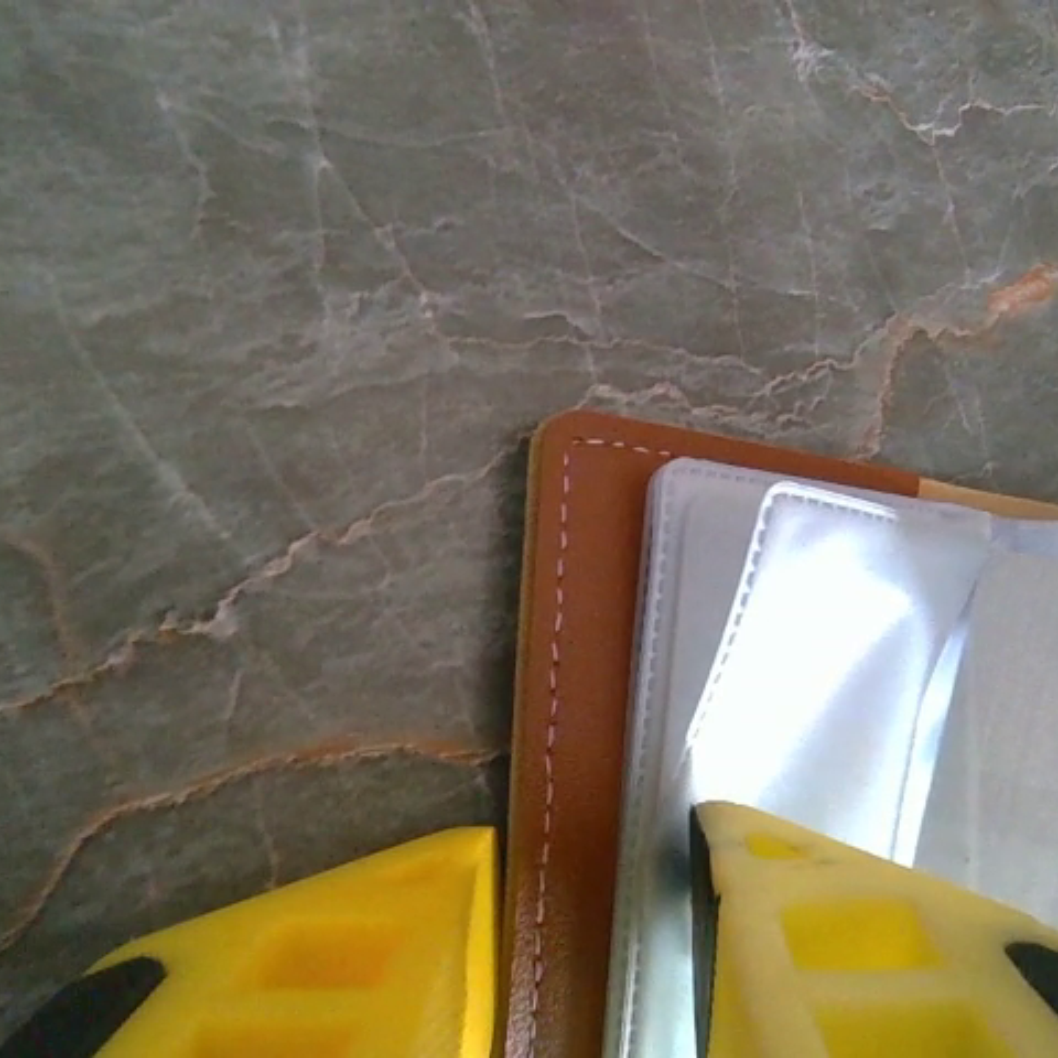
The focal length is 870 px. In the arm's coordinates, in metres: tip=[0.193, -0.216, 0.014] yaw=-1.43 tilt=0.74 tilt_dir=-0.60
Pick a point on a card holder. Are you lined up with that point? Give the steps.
Card holder: at (563, 728)
Where the gripper would land if lowered straight down: (599, 851)
Offset right in the image ≈ -0.004 m
Offset up in the image ≈ 0.014 m
Image right, in the arm's axes = (cos(yaw), sin(yaw)) = (cos(-1.43), sin(-1.43)) = (0.140, -0.990)
Image up, in the arm's axes = (-sin(yaw), cos(yaw)) = (0.990, 0.140)
Move = offset right × image right + offset up × image up = -0.004 × (0.140, -0.990) + 0.014 × (0.990, 0.140) = (0.013, 0.006) m
Target = tip + move = (0.193, -0.216) + (0.013, 0.006) = (0.206, -0.210) m
Distance to move = √(0.013² + 0.006²) = 0.014 m
Lined up (within 0.02 m)? 0.014 < 0.02, so yes
